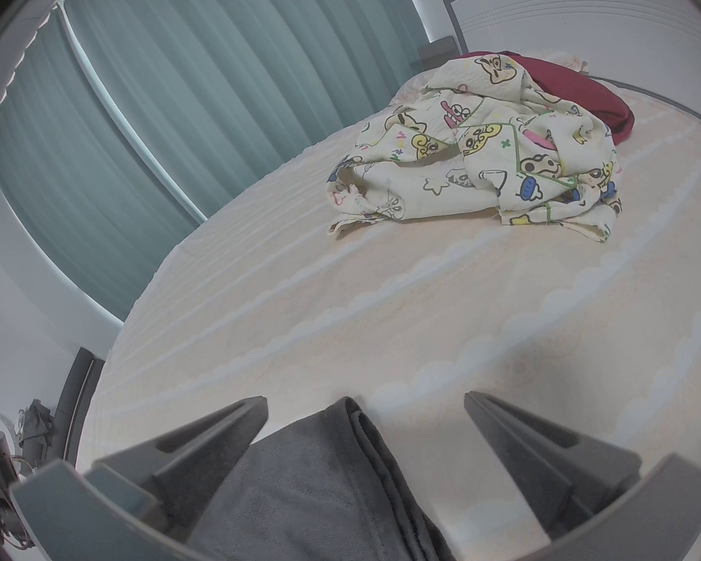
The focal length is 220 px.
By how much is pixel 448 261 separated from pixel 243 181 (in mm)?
1444

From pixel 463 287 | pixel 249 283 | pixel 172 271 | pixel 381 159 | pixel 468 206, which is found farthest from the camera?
pixel 172 271

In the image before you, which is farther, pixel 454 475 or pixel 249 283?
pixel 249 283

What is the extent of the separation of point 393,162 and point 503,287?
0.17 meters

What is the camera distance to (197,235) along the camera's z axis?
35.85 inches

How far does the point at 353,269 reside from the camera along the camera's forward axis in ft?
0.68

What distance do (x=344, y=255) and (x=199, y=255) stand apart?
22.24 inches

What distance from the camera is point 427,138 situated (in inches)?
8.03

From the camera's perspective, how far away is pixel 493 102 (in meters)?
0.17

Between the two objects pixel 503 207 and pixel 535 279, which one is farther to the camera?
pixel 503 207

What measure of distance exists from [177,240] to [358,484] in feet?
5.92

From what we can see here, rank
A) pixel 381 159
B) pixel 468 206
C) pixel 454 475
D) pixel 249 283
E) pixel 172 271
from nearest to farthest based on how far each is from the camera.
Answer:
1. pixel 454 475
2. pixel 468 206
3. pixel 381 159
4. pixel 249 283
5. pixel 172 271

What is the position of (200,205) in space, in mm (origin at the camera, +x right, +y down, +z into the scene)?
(-980, -494, 1249)

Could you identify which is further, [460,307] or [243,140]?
[243,140]

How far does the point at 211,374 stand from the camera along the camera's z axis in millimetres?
205

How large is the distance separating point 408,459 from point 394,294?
0.358ft

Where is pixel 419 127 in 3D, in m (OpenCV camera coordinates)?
(0.075, -0.170, 0.210)

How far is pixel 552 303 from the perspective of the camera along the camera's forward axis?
101mm

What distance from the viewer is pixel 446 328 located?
12.7 centimetres

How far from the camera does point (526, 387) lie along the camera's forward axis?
85 mm

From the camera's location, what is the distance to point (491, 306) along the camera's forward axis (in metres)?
0.12

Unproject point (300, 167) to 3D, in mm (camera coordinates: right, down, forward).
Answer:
(-167, -370, 678)
